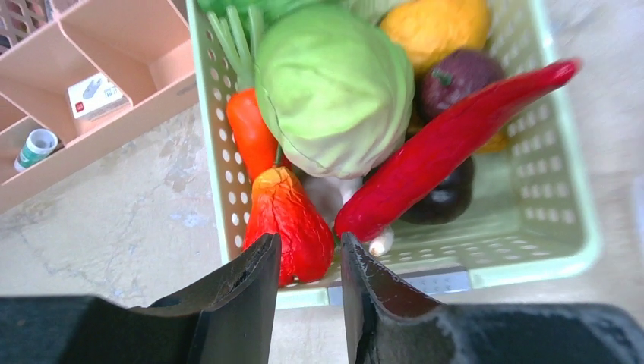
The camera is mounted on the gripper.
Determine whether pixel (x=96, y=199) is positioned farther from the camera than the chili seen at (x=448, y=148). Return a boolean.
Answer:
true
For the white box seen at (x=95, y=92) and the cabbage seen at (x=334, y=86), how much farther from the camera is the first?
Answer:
134 millimetres behind.
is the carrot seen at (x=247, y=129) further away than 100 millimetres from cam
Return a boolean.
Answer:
true
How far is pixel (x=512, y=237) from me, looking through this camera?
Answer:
Its depth is about 220 millimetres.
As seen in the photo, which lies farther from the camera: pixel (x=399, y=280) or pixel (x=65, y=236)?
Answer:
Pixel (x=65, y=236).
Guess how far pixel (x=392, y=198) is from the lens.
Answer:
Approximately 183 millimetres.
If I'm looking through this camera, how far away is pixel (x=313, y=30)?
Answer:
The camera is 156 millimetres from pixel (x=313, y=30).
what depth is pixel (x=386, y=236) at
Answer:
Depth: 218 millimetres.
